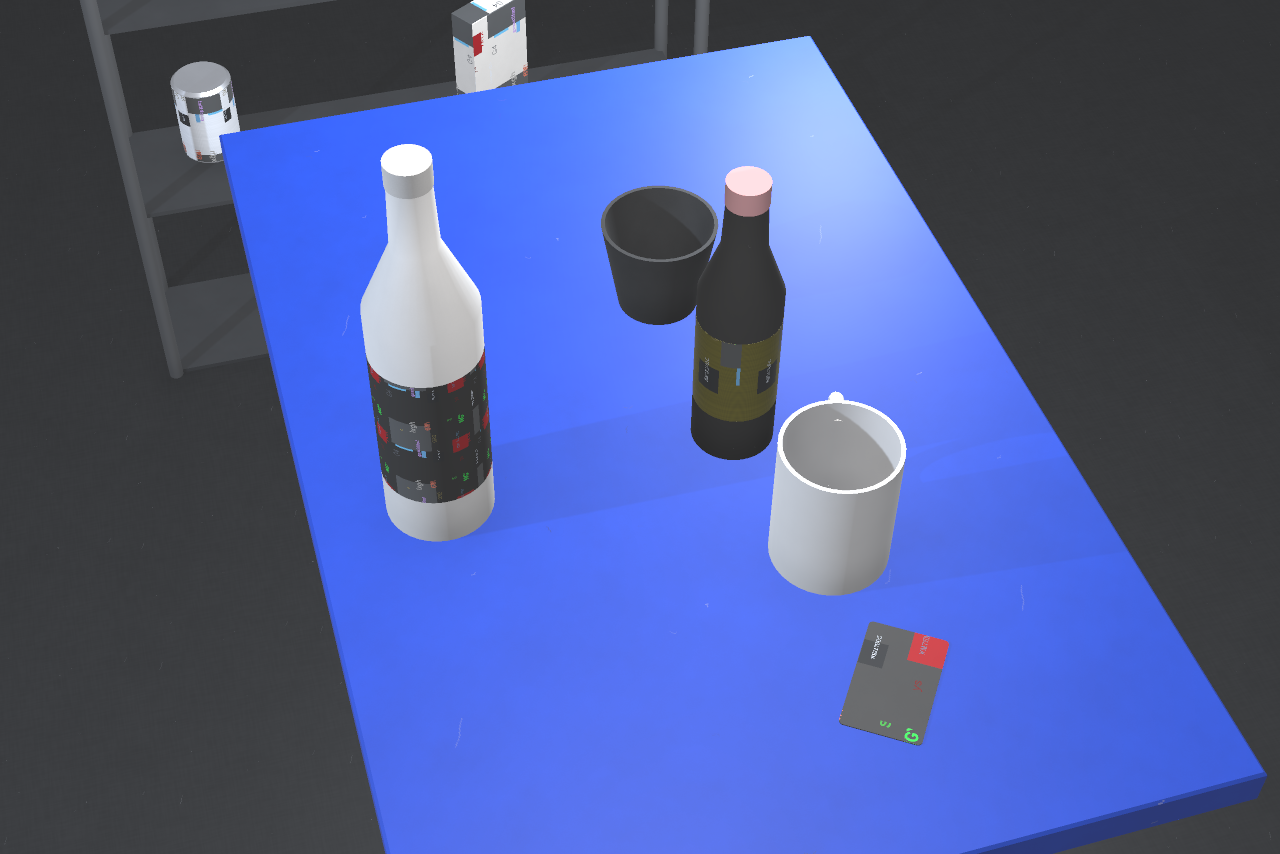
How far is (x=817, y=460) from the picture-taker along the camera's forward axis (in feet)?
4.187

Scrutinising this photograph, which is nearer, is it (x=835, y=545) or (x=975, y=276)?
(x=835, y=545)

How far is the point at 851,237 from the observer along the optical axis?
4.953 feet

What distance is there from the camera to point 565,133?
159.8 centimetres

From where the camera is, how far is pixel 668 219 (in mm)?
1446

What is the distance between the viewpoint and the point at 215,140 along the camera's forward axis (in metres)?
2.371

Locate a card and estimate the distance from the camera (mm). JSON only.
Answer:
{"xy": [894, 683], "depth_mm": 1207}

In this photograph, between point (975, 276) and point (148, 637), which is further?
point (975, 276)

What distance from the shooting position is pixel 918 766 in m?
1.165

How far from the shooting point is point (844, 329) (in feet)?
4.710

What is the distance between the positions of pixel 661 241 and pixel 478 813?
0.509 m

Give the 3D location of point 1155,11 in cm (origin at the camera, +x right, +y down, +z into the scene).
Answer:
(86.5, -69.8, 314.4)

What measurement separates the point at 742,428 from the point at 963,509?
165 millimetres

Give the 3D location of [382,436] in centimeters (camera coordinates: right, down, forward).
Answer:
(-16.9, 0.6, 123.2)

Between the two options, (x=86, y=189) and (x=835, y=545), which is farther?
(x=86, y=189)

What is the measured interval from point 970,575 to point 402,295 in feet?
1.415

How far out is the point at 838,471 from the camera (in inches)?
50.60

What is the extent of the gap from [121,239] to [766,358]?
5.516 ft
